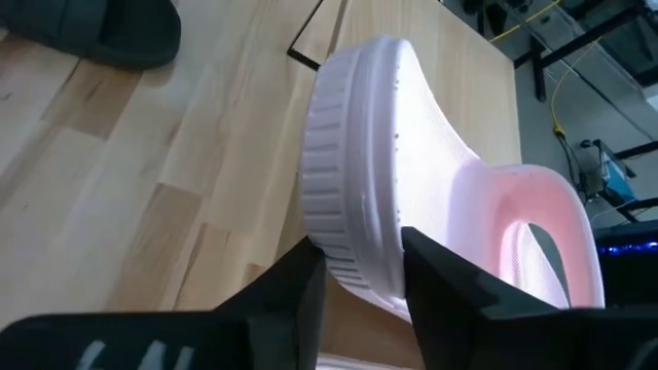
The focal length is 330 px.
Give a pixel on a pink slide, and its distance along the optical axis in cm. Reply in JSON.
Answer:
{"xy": [432, 206], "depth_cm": 15.3}

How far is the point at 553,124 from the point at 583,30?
1315mm

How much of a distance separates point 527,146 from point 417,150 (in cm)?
279.0

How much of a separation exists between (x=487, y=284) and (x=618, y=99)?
5055mm

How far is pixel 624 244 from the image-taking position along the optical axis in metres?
2.264

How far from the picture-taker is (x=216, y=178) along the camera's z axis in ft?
0.987

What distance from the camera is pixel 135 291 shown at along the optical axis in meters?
0.244

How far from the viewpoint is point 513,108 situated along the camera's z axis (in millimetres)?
323

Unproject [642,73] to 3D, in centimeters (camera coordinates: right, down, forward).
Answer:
(354.0, -131.2, 383.1)

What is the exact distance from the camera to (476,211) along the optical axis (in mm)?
183

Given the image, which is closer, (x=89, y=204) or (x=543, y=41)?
(x=89, y=204)

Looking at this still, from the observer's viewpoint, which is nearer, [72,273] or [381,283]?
[381,283]

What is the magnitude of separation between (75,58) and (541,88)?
339.6 cm

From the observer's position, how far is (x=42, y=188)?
234mm

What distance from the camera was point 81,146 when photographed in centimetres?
25.3

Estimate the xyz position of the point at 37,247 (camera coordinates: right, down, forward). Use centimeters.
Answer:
(-20.2, 4.1, 22.3)

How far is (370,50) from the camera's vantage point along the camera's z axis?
0.308 ft
